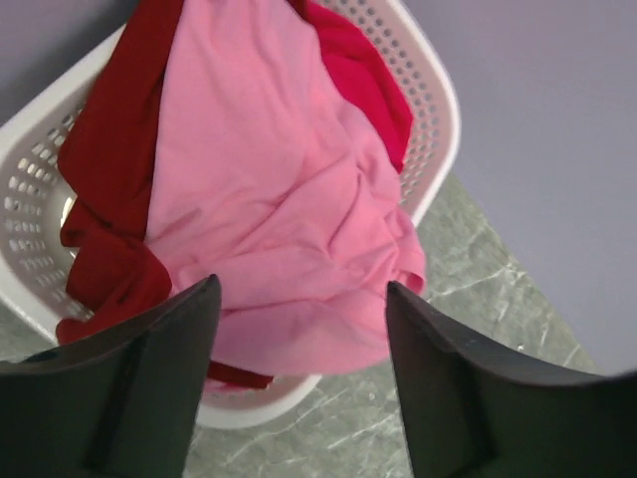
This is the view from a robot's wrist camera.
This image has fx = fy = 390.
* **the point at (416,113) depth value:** 38 centimetres
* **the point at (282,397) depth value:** 26 centimetres
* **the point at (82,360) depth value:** 7 centimetres
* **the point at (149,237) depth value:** 24 centimetres
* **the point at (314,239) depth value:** 29 centimetres
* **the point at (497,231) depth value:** 52 centimetres
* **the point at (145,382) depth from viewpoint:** 9 centimetres
